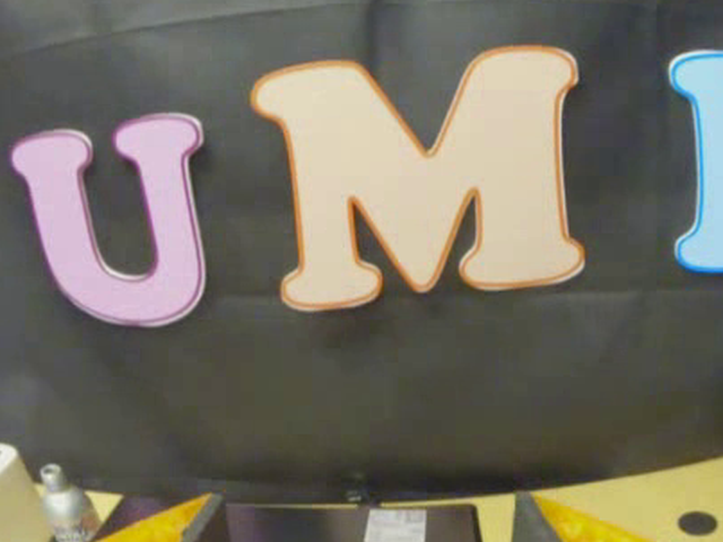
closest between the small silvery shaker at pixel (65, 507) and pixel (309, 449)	The small silvery shaker at pixel (65, 507).
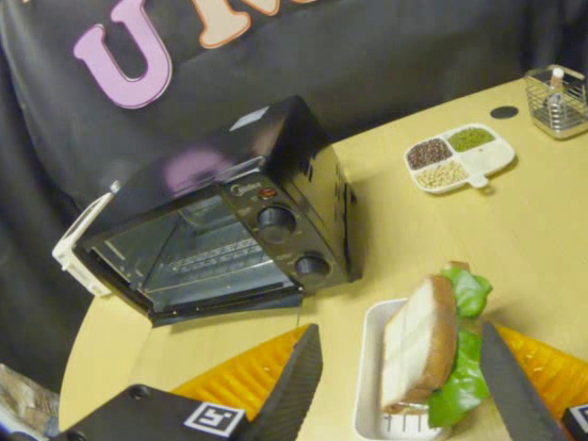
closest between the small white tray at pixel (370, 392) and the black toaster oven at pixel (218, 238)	The small white tray.
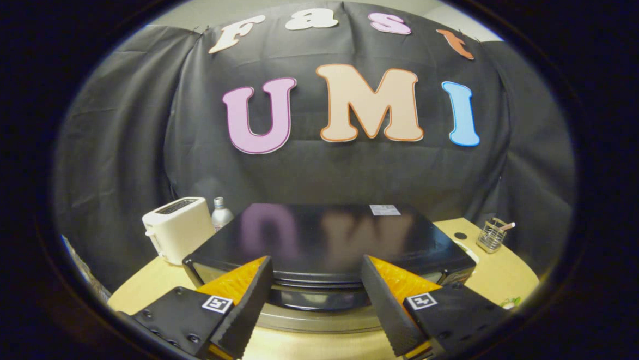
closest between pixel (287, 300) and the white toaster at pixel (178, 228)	Pixel (287, 300).
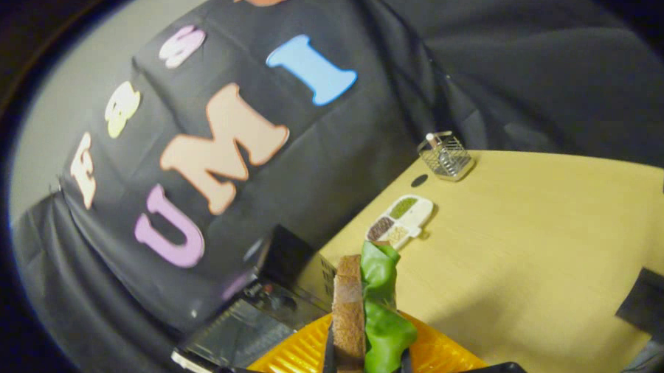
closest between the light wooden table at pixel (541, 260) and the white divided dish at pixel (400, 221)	The light wooden table.
